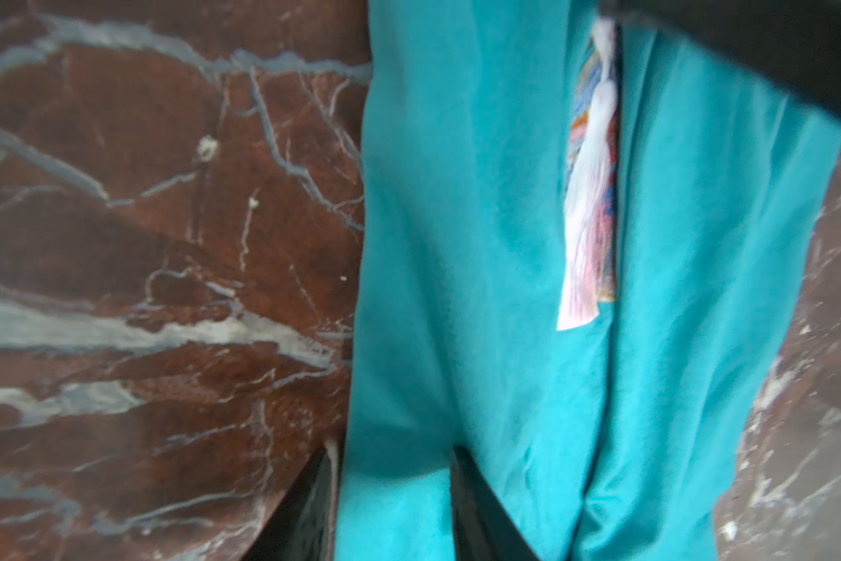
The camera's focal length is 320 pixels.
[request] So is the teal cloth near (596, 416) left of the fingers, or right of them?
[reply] right
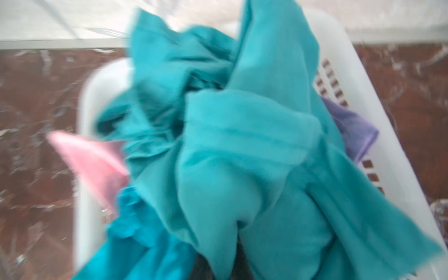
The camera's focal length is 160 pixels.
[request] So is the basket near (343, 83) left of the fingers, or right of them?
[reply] right
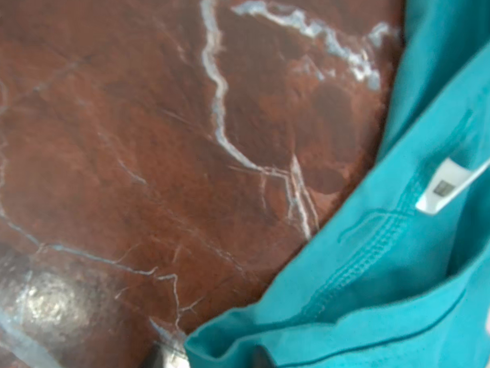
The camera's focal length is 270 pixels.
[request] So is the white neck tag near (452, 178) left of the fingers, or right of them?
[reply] right
